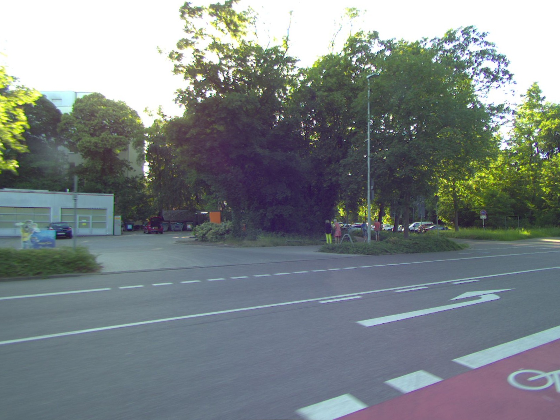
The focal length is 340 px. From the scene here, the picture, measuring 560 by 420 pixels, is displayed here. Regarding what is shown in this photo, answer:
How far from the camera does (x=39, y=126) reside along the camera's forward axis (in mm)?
47175

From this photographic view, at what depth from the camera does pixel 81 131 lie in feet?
150

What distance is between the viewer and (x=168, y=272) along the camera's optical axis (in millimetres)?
9978

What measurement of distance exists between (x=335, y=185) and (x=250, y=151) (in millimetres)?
8180

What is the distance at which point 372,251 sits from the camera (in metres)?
16.3

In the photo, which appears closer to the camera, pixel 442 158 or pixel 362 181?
pixel 442 158

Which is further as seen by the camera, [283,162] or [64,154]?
[64,154]

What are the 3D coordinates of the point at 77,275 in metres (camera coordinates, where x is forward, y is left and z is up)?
(9.51, 5.55, -1.72)

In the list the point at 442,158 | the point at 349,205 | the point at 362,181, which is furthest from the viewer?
the point at 349,205

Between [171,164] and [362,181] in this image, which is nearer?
[362,181]

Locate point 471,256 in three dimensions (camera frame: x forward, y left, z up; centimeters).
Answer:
(1355, -761, -177)

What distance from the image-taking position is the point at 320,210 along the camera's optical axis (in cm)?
3019

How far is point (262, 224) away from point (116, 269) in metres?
17.2

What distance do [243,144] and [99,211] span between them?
2169cm

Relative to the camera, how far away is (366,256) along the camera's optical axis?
14295 mm

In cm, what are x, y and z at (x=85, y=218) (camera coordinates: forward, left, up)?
(3493, 1961, -86)

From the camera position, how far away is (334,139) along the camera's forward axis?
22.7m

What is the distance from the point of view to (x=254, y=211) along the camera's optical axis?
2620 centimetres

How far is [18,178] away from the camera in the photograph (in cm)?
4724

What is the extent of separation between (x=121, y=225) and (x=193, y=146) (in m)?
24.6

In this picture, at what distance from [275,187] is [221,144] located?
4.78m

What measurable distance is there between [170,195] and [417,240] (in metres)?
39.6

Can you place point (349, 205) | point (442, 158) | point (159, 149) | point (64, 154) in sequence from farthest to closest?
point (64, 154) > point (159, 149) > point (349, 205) > point (442, 158)
